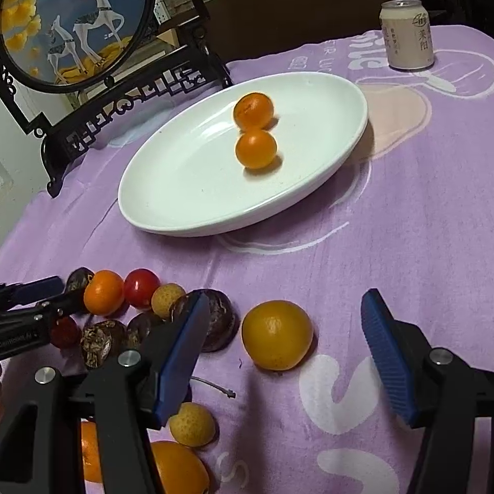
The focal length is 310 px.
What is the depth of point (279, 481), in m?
0.111
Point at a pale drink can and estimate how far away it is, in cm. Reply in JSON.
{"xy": [408, 34], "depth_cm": 31.6}
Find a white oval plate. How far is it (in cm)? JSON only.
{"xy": [169, 195], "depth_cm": 29.7}
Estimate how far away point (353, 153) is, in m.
0.263
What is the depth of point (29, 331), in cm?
13.7
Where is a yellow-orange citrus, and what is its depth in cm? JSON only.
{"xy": [276, 335], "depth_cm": 14.2}
